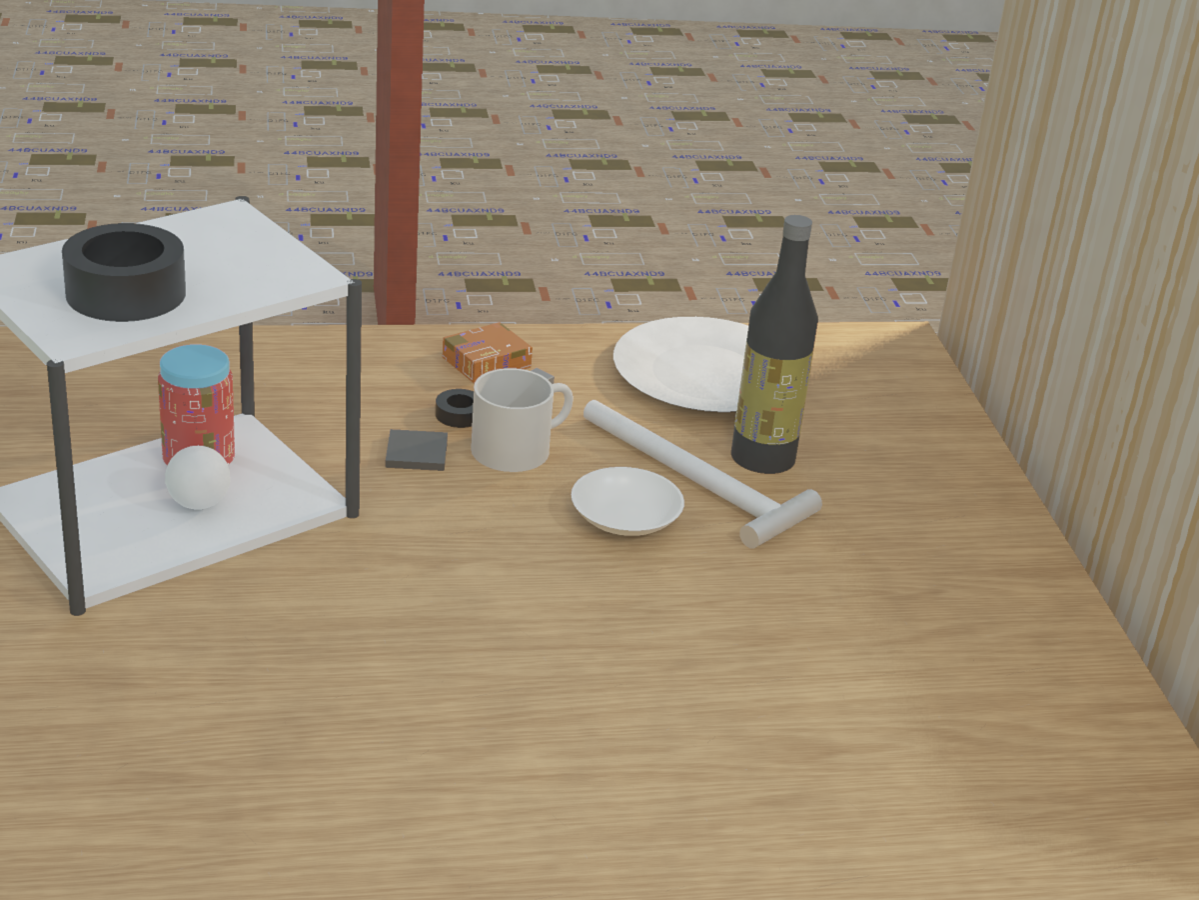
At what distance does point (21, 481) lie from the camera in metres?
1.954

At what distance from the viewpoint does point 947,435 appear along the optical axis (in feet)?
7.255

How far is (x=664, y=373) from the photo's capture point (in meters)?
2.276

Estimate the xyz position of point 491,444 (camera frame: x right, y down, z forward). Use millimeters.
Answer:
(-121, -6, 2055)

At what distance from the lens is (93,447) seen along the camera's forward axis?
204.3 centimetres

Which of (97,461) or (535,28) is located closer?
(97,461)

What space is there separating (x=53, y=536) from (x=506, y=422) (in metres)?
0.495

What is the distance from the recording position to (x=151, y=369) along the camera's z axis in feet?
7.202

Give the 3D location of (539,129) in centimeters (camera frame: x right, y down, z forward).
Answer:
(-15.4, -81.8, 469.5)

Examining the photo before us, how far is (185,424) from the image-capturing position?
194.8 cm

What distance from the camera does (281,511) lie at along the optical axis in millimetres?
1945

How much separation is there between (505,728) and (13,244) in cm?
261.3

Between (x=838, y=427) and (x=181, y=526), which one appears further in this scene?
(x=838, y=427)

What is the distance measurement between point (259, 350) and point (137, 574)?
0.489 m

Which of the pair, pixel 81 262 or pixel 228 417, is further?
pixel 228 417

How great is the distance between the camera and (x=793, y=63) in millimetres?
5252

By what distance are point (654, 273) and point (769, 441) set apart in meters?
2.011

